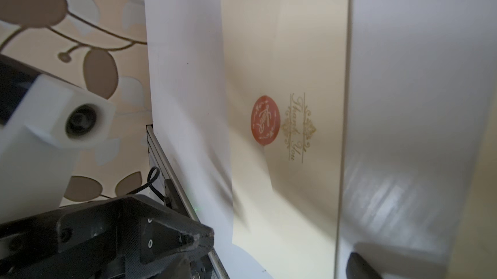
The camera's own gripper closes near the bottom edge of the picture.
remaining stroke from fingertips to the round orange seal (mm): 65
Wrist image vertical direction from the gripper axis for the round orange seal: up
